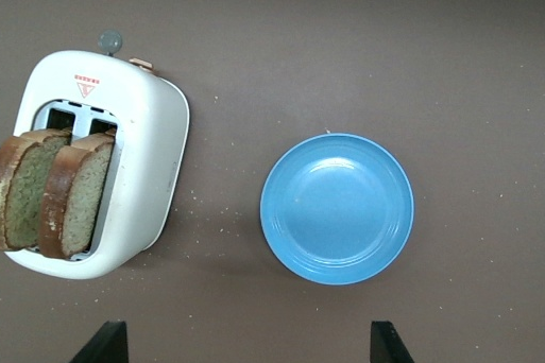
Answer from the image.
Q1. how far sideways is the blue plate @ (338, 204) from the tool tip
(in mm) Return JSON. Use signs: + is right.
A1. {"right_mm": 91}

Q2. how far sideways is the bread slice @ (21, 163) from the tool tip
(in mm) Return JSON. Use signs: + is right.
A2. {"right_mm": -197}

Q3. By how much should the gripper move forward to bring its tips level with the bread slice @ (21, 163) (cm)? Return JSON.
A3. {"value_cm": 17.2}

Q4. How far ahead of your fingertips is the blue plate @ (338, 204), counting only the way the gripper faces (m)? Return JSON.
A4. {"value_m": 0.381}

